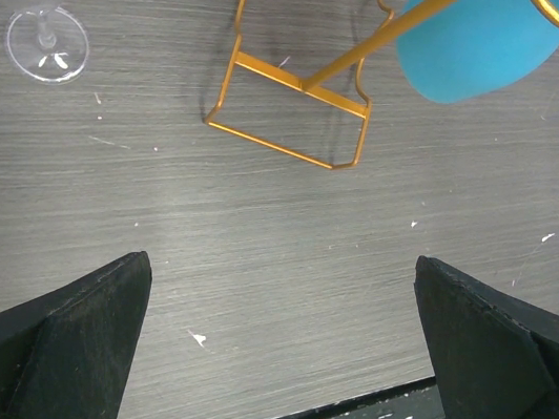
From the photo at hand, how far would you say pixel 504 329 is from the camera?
0.086 meters

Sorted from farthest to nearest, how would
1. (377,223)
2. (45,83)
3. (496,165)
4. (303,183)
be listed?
(496,165) → (377,223) → (303,183) → (45,83)

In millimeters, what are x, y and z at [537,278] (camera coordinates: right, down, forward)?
(359, 96, 620)

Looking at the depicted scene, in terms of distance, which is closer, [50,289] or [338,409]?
[50,289]

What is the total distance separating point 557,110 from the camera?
2.074ft

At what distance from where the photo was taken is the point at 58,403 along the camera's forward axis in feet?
0.299

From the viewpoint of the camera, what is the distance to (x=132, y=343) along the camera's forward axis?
0.134 metres

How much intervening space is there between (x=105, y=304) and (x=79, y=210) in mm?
324

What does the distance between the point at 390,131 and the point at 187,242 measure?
10.43 inches

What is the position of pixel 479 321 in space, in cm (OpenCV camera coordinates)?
(4.4, 2.4, 9.8)

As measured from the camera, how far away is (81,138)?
40.7 centimetres

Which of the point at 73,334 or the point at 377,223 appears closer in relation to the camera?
the point at 73,334

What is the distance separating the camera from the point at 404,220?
53.6 centimetres

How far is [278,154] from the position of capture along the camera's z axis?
476 mm

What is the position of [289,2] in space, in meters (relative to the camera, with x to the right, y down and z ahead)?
(0.011, -0.220, 0.478)

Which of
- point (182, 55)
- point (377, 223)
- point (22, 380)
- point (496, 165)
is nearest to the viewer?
point (22, 380)

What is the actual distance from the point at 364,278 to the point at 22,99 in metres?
0.382

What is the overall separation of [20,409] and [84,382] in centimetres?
2.4

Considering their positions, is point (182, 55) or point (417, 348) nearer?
point (182, 55)

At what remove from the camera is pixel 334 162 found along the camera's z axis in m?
0.501

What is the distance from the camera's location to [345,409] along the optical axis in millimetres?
512

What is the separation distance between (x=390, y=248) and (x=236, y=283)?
0.188 meters

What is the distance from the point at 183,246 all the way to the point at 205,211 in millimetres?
40
